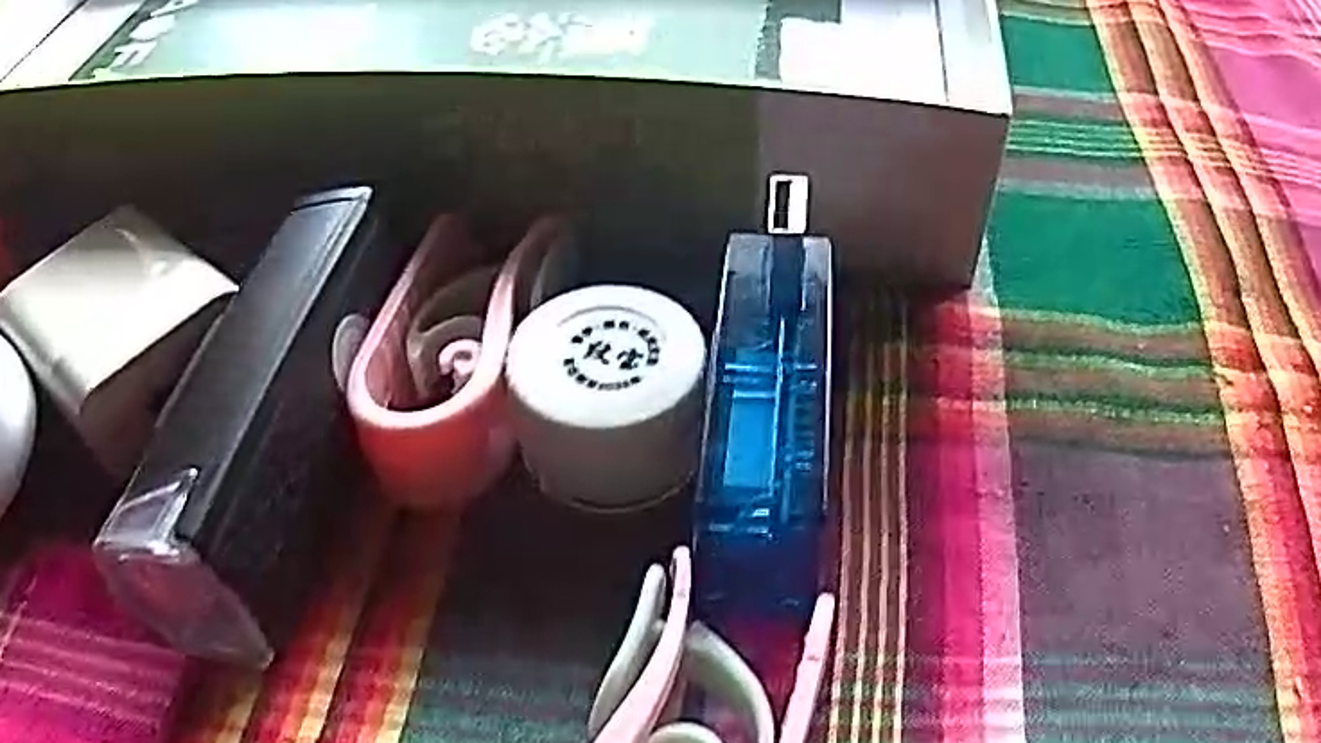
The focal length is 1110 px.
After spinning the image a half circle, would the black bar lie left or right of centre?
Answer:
right
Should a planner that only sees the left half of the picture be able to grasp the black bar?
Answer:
yes
